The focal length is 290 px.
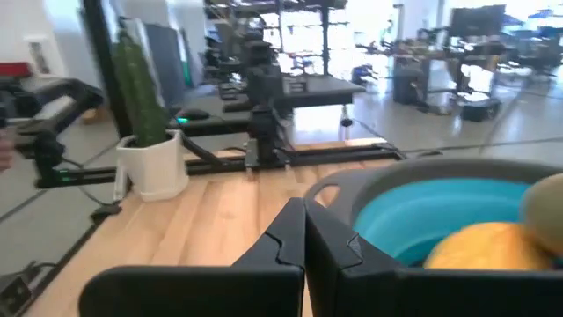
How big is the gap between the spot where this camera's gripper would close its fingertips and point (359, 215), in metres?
0.085

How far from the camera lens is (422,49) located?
480.5 cm

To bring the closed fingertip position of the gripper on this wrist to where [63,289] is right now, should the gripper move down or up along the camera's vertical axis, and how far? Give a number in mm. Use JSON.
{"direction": "down", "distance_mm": 179}

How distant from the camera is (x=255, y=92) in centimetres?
55.2

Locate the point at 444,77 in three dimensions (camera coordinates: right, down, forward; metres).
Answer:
(2.752, -1.366, 4.709)

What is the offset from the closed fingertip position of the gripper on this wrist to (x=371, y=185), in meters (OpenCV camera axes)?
(0.053, -0.001, 0.088)

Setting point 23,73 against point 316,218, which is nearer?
point 316,218

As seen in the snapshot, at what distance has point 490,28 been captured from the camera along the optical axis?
4.208 meters

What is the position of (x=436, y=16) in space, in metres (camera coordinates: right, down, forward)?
(2.630, -2.399, 4.716)

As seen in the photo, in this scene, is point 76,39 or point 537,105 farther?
point 76,39

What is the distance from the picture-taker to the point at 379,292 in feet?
0.135

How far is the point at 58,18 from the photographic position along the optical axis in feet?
14.743

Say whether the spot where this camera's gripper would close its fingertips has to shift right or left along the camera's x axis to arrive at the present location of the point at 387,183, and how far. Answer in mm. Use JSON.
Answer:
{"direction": "right", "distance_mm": 68}

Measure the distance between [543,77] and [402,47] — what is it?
2.241 meters

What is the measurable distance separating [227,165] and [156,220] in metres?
0.258

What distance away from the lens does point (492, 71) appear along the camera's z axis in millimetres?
4424

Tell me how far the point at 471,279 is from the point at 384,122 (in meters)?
4.416

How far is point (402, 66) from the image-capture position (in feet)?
16.486

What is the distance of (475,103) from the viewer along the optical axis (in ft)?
13.045

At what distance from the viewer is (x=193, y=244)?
0.513m

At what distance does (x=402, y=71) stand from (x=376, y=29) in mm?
904

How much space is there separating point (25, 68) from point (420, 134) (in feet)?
20.235

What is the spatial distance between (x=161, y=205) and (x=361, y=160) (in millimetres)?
540

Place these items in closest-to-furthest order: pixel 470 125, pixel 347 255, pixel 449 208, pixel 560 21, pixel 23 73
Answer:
pixel 347 255, pixel 449 208, pixel 470 125, pixel 560 21, pixel 23 73

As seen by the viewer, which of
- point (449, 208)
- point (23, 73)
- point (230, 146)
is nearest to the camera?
point (449, 208)

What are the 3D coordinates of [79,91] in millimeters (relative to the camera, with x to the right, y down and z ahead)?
(-589, -203, 834)

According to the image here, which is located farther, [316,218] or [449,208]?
[449,208]
